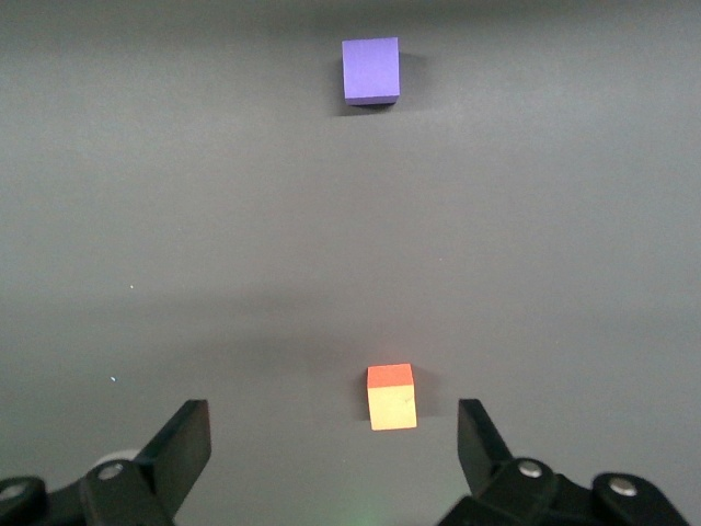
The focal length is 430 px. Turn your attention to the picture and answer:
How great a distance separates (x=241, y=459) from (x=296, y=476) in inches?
3.48

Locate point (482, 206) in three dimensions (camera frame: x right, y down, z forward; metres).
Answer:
(0.167, -0.075, 0.547)

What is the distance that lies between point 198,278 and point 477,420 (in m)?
0.522

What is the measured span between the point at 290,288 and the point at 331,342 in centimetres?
9.6

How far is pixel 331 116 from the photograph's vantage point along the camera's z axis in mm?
530

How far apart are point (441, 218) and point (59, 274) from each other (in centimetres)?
53.7

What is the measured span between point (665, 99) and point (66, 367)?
0.889 m

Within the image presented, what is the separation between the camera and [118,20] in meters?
0.515

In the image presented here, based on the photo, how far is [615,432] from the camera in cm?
61.2

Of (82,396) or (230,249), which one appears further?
(82,396)

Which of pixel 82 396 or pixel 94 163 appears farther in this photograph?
pixel 82 396

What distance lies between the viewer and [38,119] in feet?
1.792

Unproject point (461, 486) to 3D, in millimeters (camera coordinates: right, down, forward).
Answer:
(166, 339, 644)

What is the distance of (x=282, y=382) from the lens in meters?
0.618

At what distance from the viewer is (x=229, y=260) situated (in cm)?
57.8

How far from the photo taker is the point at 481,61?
20.00 inches

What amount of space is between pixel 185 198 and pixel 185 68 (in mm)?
162

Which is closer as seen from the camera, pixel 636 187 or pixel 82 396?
pixel 636 187

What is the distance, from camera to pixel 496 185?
540 mm

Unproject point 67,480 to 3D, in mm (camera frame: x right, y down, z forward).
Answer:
(-458, 346, 672)

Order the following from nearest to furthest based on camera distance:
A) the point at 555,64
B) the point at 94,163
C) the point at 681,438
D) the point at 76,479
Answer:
the point at 555,64 → the point at 94,163 → the point at 681,438 → the point at 76,479

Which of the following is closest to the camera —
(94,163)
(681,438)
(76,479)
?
(94,163)

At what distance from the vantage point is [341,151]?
0.539m
